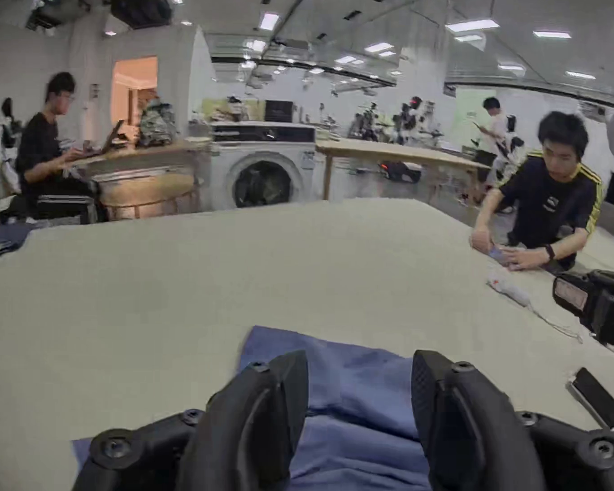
> Give the depth of the point at <364, 171> relative to the camera.
approximately 4.880 m
> Give the depth of the point at <143, 303> relative to the camera.
approximately 0.443 m
> Give the depth of the point at <465, 142> relative to the camera.
approximately 4.094 m
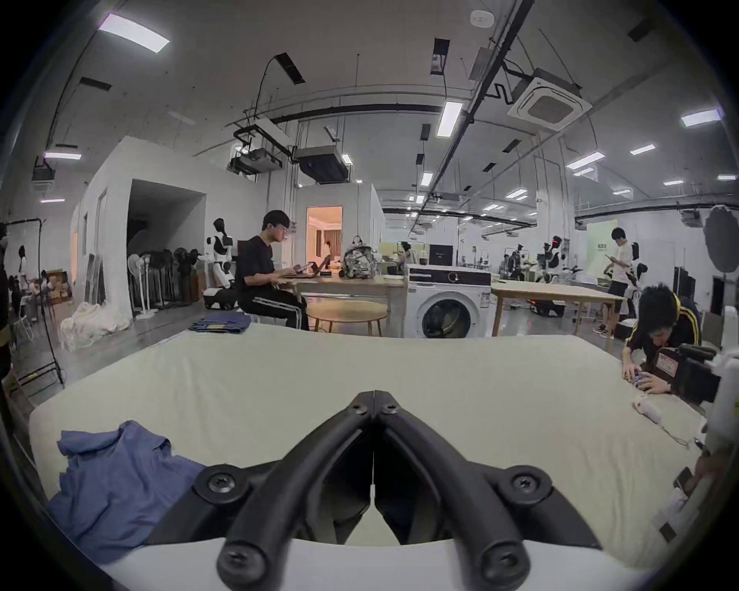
> Give the depth of the point at <432, 291> relative to the camera.
approximately 1.399 m
> Give the depth of the point at <323, 119> relative to the camera.
approximately 5.124 m
> Give the depth of the point at <267, 375> relative to the camera.
approximately 0.567 m
